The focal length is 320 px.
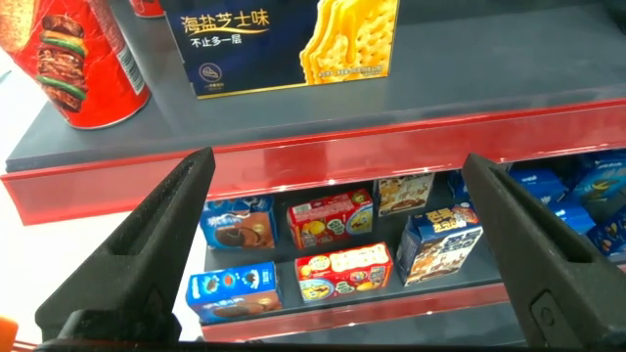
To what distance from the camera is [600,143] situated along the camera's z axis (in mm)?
242

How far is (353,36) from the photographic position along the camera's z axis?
22.4 cm

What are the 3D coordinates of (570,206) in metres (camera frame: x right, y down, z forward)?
(0.389, 0.041, 0.476)

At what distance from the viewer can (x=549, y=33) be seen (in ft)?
0.956

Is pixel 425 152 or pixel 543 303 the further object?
pixel 425 152

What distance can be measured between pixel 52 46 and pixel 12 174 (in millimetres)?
89

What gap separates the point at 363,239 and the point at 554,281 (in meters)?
0.503

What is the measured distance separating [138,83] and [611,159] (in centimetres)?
67.0

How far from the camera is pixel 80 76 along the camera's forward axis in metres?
0.203

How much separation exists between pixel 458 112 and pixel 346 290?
1.175 ft

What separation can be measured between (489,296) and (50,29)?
62.5 cm

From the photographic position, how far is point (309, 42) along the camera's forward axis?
22.3 cm

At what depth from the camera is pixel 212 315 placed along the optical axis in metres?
0.472

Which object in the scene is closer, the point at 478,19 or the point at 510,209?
the point at 510,209

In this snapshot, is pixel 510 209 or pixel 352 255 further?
pixel 352 255

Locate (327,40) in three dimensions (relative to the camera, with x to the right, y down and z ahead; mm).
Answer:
(10, -98, 223)

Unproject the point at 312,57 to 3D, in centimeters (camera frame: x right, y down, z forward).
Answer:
(0.0, -8.9, 23.1)

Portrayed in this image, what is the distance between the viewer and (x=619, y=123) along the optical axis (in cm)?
23.4

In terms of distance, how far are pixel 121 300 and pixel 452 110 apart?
0.223 metres

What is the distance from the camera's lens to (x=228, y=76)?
0.234 m

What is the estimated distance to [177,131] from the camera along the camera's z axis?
0.729ft

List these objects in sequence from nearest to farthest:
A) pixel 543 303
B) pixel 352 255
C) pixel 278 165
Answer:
pixel 543 303, pixel 278 165, pixel 352 255

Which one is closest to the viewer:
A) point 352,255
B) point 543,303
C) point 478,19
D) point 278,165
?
point 543,303
